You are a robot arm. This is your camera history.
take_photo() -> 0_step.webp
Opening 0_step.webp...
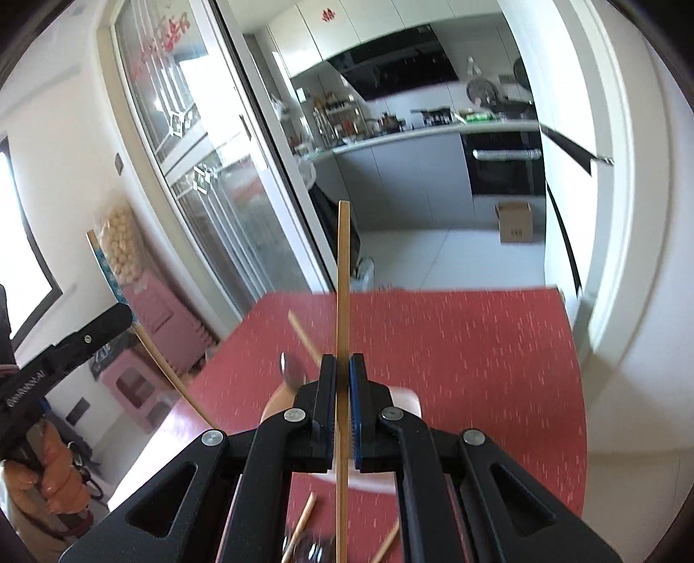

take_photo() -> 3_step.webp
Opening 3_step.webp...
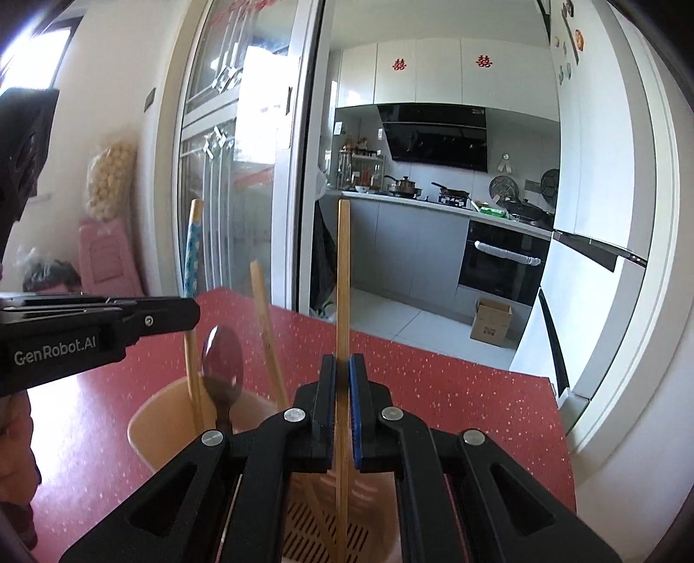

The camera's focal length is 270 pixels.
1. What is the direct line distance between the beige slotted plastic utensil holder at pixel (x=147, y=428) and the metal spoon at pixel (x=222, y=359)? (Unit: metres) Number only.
0.067
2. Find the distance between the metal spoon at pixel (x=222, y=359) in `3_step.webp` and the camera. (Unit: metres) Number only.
0.149
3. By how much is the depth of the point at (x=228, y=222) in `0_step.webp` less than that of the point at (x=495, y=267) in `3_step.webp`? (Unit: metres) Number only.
0.749
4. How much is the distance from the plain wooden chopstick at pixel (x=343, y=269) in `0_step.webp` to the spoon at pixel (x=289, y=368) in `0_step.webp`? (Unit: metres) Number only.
0.177
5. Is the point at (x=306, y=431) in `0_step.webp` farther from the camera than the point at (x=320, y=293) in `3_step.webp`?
No
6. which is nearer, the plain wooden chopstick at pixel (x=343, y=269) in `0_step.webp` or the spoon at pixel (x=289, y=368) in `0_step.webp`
plain wooden chopstick
